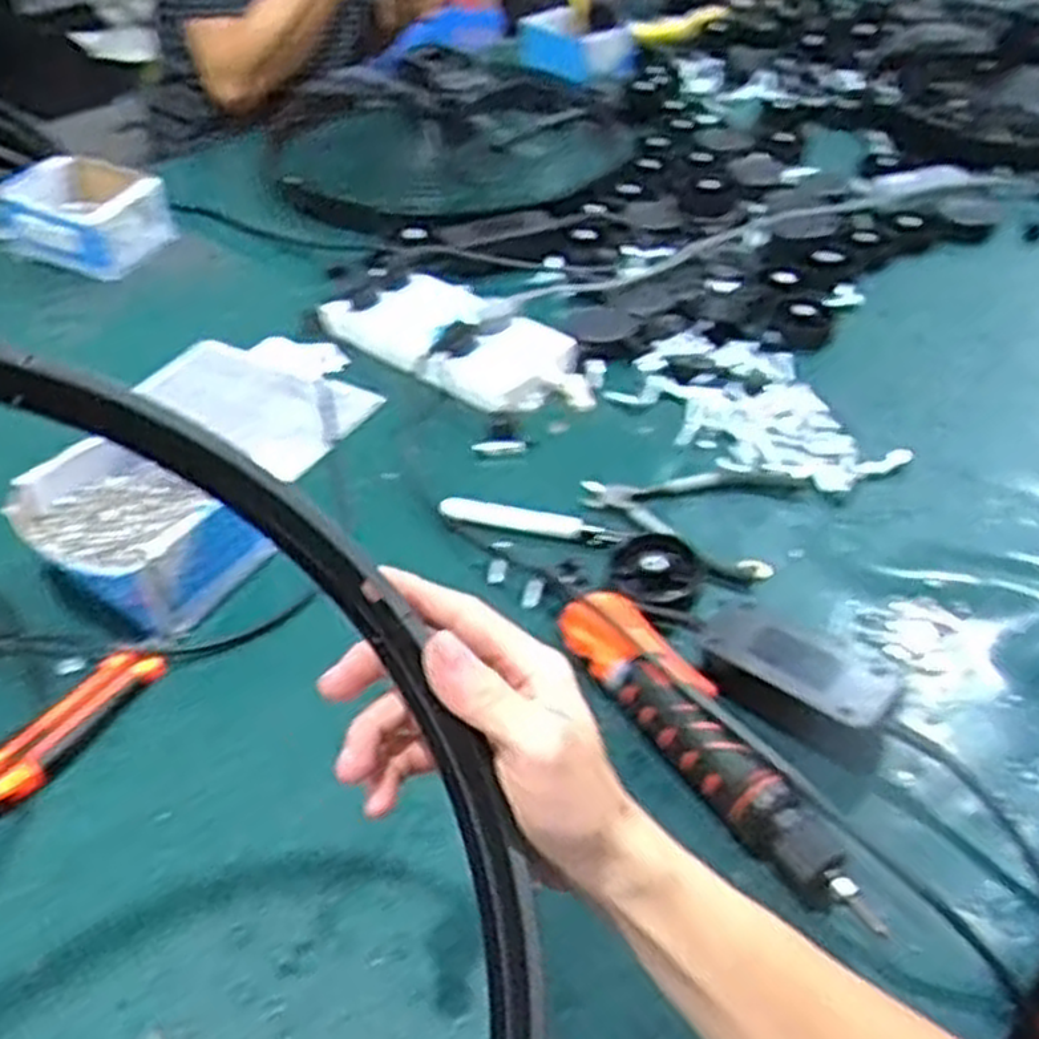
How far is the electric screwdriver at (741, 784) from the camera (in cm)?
60.1
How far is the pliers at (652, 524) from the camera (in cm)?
77.9
